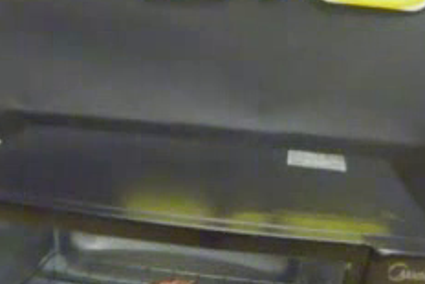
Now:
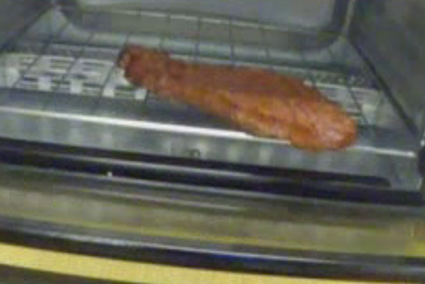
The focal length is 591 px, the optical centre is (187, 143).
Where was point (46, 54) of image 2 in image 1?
out of view
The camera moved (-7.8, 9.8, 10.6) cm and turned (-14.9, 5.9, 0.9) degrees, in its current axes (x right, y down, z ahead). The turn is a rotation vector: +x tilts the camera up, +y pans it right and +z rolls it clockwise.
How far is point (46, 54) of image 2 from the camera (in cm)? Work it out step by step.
Same point in image 1: out of view, so can't triangulate
Depth by eye ≈ 36.2 cm
